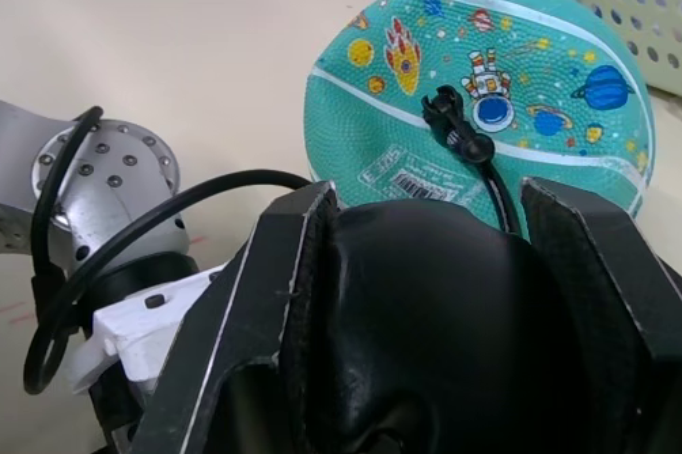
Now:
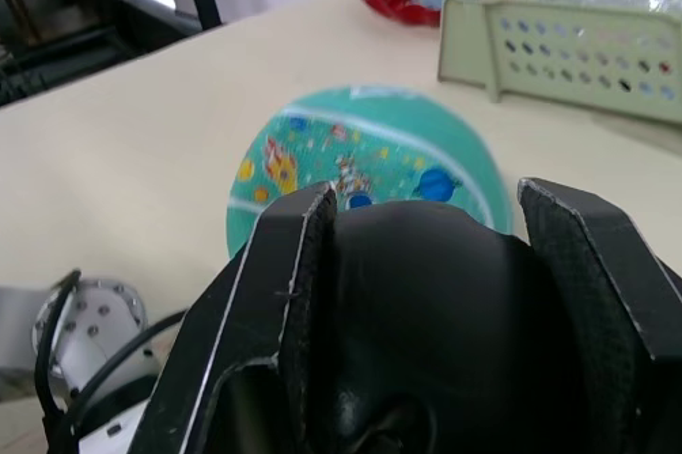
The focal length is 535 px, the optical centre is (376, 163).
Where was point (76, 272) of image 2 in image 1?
[98, 109]
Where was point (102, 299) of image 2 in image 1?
[129, 147]
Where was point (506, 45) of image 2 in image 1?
[592, 9]
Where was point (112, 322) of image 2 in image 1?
[138, 177]
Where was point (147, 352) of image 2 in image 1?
[178, 223]
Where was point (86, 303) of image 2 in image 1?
[108, 147]
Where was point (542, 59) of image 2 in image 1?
[630, 31]
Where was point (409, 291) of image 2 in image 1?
on the gripper
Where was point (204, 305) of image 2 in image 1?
on the gripper
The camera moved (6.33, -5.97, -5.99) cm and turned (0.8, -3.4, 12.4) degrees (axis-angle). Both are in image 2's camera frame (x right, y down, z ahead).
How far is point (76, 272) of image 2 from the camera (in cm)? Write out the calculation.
Same point in image 1: (98, 109)
Lens distortion: small
Corrected for the turn = (98, 109) rotated by (-0.8, 3.4, -12.4) degrees = (133, 174)
Parallax in y = 174 − 272 = -98 px
Pixels from centre = 174 − 163 = 11 px
Depth = (focal length × move down − pixels from centre × move ahead) ÷ parallax = (535 × (-5.97) − 11 × (-5.99)) ÷ (-98) = (-3193.95 − (-65.89)) ÷ (-98) = -3128.06 ÷ (-98) = 31.9 cm
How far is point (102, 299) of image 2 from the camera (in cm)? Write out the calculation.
Same point in image 1: (129, 147)
Lens distortion: small
Corrected for the turn = (129, 147) rotated by (-0.8, 3.4, -12.4) degrees = (169, 203)
Parallax in y = 203 − 299 = -96 px
Pixels from centre = 203 − 163 = 40 px
Depth = (focal length × move down − pixels from centre × move ahead) ÷ parallax = (535 × (-5.97) − 40 × (-5.99)) ÷ (-96) = (-3193.95 − (-239.6)) ÷ (-96) = -2954.35 ÷ (-96) = 30.8 cm
